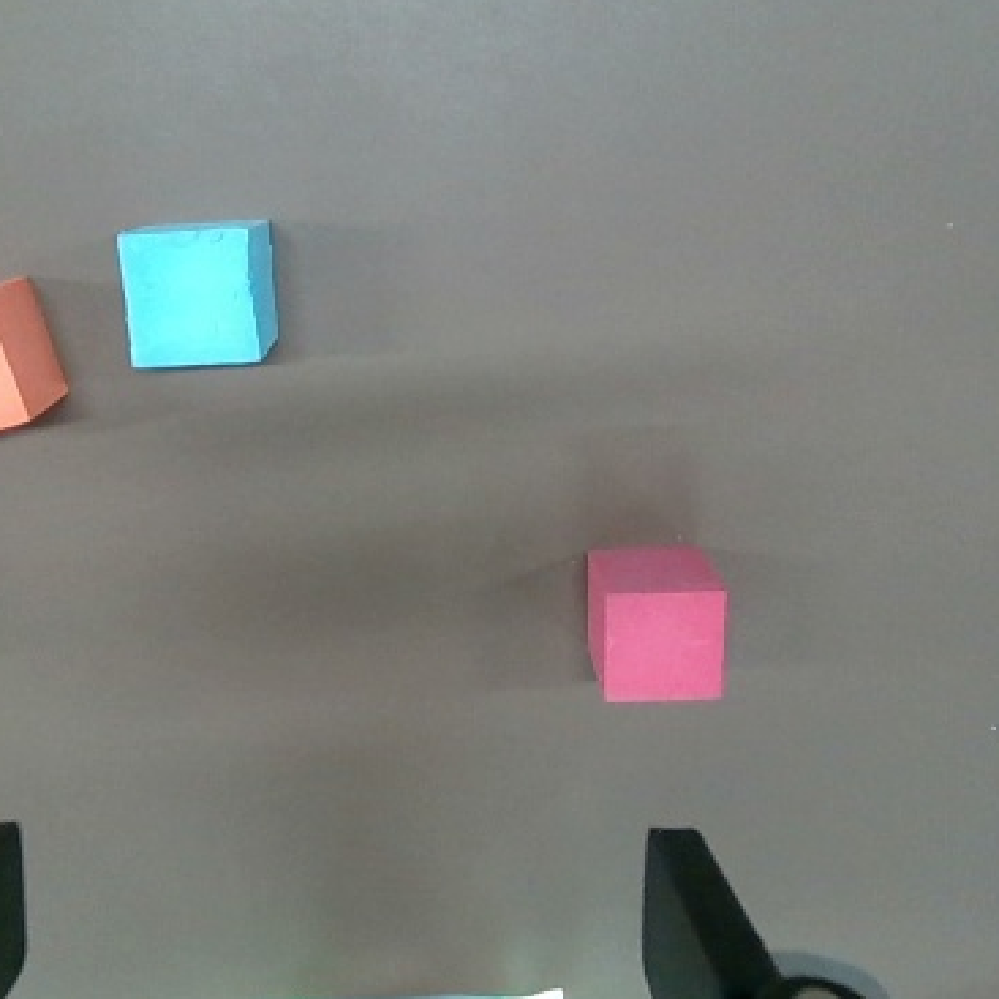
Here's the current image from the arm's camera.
Work out how far the red block seen at (657, 624) is from the camera's viewpoint. Roughly is fine. Write numbers in words.
Five hundred sixteen millimetres
Tell me if the red block seen at (657, 624) is further right than the fingers. Yes or no?
Yes
